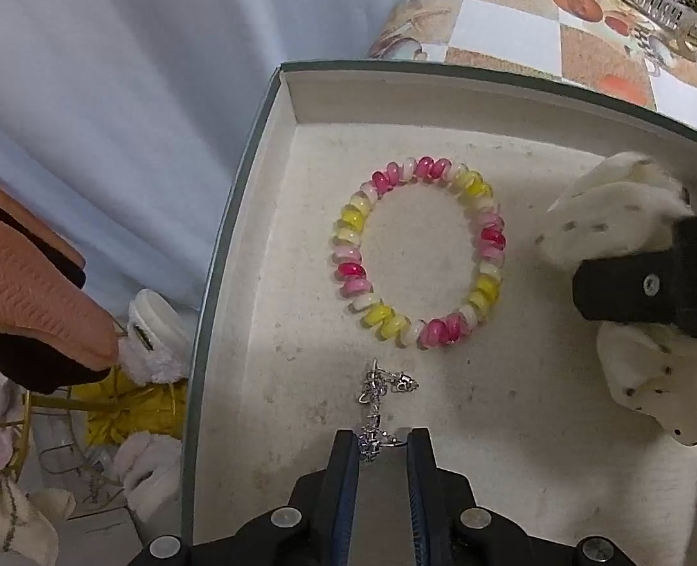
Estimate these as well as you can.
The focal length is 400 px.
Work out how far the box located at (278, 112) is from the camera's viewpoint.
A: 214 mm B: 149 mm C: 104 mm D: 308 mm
B
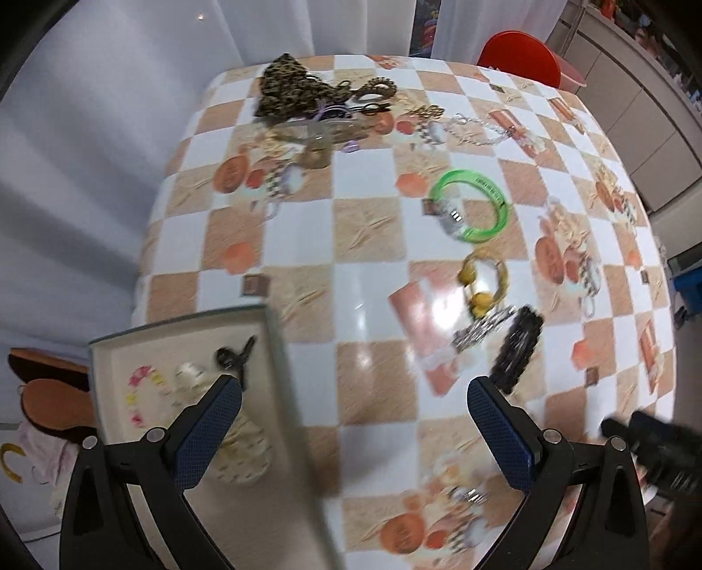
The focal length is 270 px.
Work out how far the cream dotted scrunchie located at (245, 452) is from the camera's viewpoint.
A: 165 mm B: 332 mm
A
